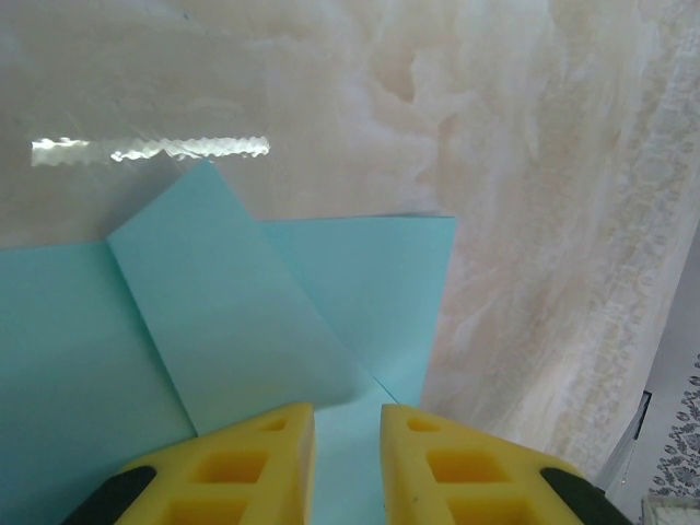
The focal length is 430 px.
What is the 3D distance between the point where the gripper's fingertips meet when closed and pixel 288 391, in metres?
0.017

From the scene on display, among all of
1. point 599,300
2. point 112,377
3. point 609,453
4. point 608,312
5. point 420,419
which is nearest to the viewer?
point 112,377

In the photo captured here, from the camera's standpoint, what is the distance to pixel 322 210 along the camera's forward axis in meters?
0.080

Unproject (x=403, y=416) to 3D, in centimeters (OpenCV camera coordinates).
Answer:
(1.1, 2.9, 8.2)

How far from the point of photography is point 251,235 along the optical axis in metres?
0.070

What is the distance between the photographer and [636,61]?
0.596 ft

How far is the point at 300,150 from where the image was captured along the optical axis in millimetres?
73

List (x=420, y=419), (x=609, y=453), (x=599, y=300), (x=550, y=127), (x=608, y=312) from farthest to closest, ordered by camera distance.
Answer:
1. (x=609, y=453)
2. (x=608, y=312)
3. (x=599, y=300)
4. (x=550, y=127)
5. (x=420, y=419)

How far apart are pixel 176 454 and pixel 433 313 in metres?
0.074

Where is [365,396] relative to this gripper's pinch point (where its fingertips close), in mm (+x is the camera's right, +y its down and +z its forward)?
(5, -3, 11)

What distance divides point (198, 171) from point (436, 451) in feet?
0.188

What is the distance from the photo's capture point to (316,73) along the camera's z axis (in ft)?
0.232

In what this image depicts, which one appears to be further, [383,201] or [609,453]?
[609,453]

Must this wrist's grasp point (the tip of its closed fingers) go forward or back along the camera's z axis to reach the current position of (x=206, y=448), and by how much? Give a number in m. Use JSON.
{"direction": "back", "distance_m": 0.024}

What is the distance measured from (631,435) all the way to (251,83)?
725 millimetres

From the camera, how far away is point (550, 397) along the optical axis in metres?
0.234

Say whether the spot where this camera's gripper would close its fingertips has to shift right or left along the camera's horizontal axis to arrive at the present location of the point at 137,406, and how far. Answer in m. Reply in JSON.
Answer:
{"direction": "left", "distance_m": 0.032}

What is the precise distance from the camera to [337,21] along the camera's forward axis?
0.071m

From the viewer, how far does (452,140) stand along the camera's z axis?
0.338 feet

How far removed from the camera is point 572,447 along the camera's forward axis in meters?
0.316

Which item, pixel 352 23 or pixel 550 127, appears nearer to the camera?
pixel 352 23

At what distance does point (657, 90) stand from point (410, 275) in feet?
0.669

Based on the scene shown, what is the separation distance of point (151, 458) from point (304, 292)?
3.7 cm

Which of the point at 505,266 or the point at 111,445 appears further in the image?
the point at 505,266

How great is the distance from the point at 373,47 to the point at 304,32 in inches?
0.63

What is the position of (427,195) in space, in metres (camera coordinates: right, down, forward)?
(0.020, -0.017, 0.102)

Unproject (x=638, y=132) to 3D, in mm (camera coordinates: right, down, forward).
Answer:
(148, -67, 213)
